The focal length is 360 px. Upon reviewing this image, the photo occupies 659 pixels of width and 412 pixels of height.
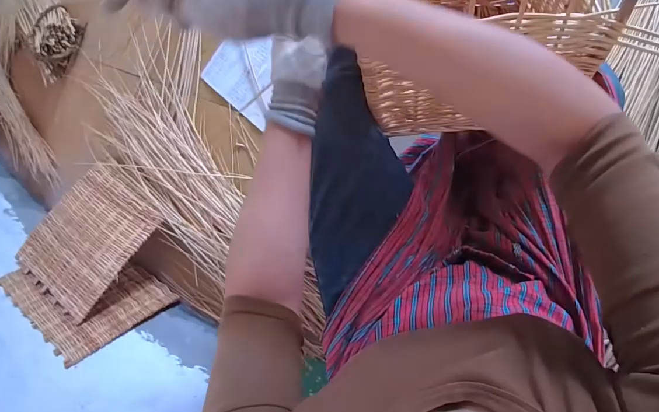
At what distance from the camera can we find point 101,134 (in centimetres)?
94.1

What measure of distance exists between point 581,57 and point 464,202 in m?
0.336

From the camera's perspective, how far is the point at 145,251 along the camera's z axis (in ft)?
3.243

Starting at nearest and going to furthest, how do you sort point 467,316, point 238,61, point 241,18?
point 241,18
point 467,316
point 238,61

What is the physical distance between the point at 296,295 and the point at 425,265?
184 mm

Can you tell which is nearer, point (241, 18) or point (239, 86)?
point (241, 18)

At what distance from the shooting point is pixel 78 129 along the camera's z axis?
1005 mm

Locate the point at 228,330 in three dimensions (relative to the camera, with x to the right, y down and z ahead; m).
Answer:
(-0.104, 0.129, 0.344)

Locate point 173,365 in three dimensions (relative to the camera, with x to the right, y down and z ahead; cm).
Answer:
(-37.9, 39.1, 75.1)

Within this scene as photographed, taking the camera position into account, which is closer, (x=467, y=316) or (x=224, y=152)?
(x=467, y=316)

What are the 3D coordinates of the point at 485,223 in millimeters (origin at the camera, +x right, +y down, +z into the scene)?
(239, 31, 519)

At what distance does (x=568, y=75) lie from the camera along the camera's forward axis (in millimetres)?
175

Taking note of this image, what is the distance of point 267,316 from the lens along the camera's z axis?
0.360 m

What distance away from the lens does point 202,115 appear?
2.936ft

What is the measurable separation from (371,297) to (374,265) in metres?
0.044

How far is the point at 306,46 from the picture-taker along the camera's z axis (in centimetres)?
33.9

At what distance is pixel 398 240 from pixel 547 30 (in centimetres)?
31.9

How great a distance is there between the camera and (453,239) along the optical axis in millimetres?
525

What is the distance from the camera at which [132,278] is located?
36.90 inches

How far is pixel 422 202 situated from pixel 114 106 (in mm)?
946

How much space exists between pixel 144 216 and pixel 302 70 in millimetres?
731

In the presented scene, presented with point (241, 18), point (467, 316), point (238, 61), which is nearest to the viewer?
point (241, 18)

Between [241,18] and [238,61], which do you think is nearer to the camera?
[241,18]
